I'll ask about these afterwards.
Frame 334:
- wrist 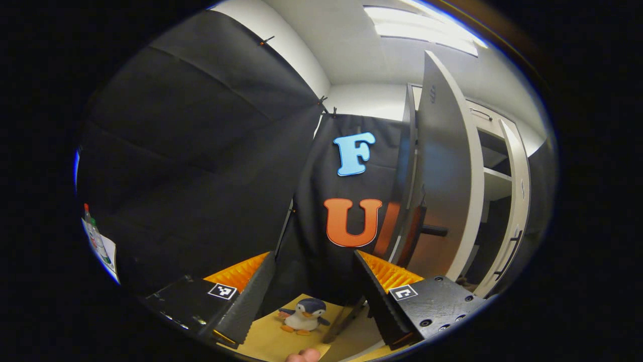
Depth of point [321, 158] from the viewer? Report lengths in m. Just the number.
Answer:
1.018
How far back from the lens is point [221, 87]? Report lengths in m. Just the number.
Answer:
0.427
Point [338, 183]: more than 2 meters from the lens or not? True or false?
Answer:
false
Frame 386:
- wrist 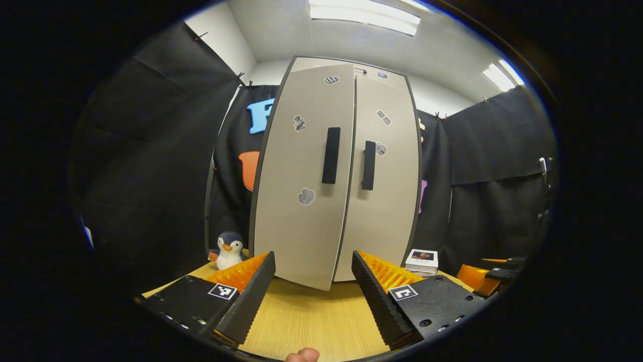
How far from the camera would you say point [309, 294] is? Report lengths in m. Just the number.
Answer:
0.495
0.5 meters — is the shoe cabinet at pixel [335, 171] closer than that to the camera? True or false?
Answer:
true
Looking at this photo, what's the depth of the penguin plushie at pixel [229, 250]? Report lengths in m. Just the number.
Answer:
0.480
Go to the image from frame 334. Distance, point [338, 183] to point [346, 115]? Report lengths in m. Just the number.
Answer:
0.646
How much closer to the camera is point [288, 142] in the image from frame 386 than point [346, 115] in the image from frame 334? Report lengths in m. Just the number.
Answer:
0.741
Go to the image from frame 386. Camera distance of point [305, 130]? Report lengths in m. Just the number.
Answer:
0.391
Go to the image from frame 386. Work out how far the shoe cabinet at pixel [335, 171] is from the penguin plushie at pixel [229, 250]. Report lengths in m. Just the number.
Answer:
0.503
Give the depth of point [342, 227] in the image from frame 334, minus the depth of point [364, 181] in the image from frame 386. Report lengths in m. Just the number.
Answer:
0.472
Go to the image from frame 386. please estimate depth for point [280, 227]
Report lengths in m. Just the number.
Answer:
0.390
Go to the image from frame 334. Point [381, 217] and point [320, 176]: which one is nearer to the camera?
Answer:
point [381, 217]
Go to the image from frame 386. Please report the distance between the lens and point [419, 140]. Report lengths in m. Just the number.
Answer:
0.444
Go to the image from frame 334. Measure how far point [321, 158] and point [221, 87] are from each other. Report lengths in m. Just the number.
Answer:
0.747
